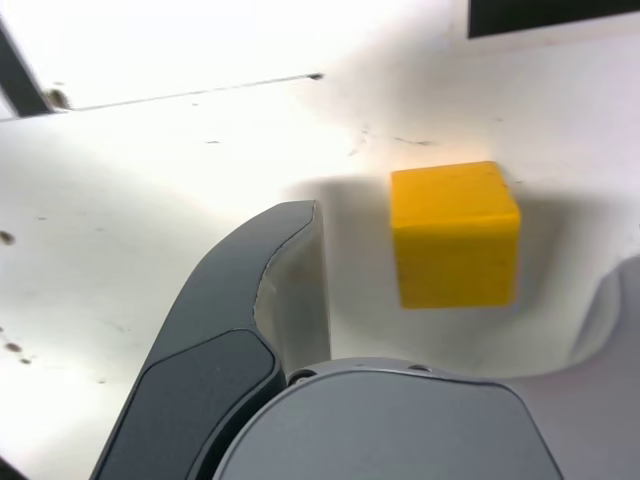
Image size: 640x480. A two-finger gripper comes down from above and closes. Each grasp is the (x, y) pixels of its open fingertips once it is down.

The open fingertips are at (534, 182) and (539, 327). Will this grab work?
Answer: No

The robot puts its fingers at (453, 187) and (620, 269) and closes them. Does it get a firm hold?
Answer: No

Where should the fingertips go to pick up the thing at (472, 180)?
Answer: [[365, 224], [531, 213]]

